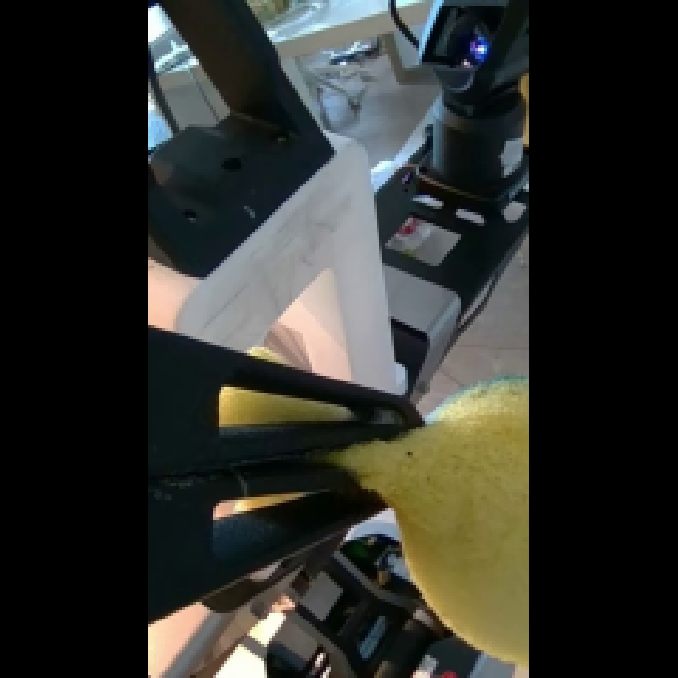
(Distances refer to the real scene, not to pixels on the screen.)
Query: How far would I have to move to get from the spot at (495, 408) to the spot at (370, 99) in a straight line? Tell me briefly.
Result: Looks like 370.2 centimeters.
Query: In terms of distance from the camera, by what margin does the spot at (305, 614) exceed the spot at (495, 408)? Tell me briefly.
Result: 82.4 centimeters behind.
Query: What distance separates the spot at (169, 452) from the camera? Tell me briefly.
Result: Close to 8.1 centimeters.
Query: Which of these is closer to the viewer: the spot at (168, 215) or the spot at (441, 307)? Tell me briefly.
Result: Going with the spot at (168, 215).
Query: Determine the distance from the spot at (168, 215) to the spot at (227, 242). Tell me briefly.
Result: I get 2.5 centimeters.
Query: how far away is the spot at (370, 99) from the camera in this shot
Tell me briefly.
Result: About 355.2 centimeters.
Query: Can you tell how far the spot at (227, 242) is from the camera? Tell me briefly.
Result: About 25.7 centimeters from the camera.
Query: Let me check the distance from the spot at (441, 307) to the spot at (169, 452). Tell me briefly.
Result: That's roughly 46.7 centimeters.
